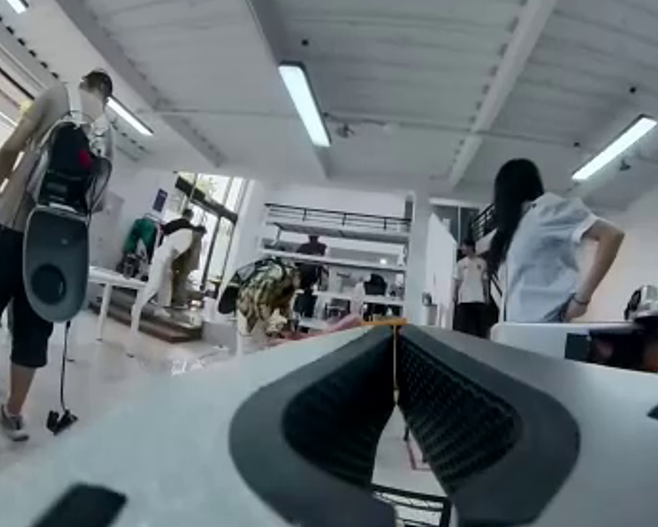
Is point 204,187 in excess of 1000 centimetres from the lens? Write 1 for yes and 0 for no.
0
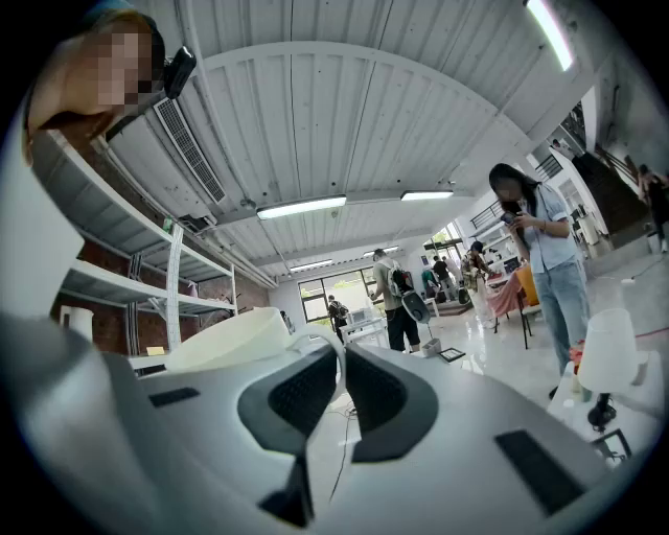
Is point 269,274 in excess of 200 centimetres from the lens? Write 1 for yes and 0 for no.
1
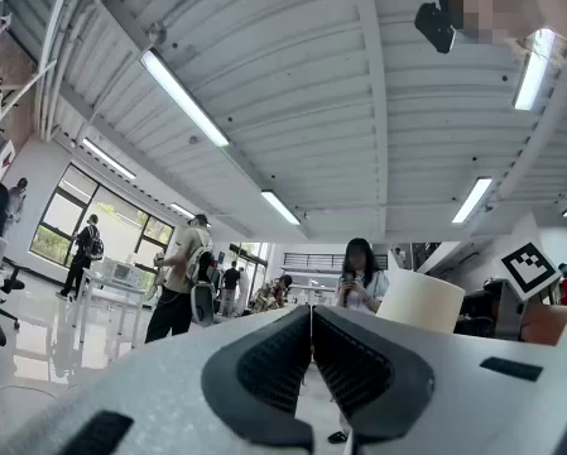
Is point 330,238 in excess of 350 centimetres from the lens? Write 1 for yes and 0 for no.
1
